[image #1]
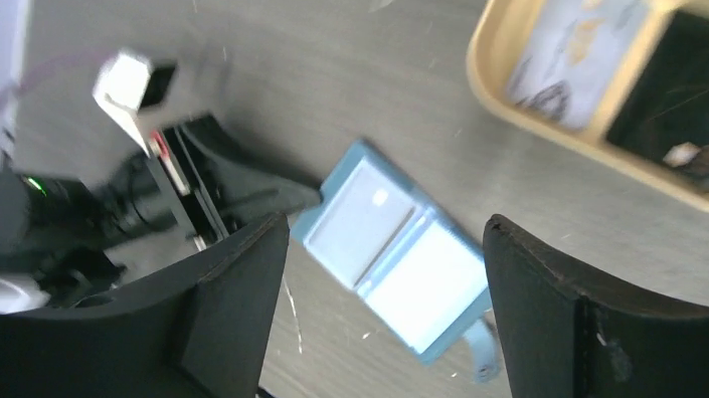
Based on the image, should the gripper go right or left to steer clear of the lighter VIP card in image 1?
left
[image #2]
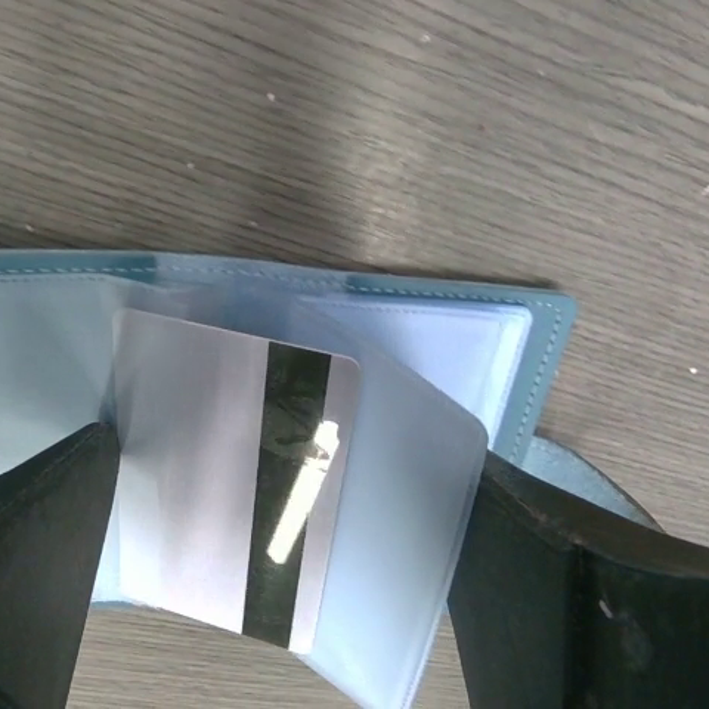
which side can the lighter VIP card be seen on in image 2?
left
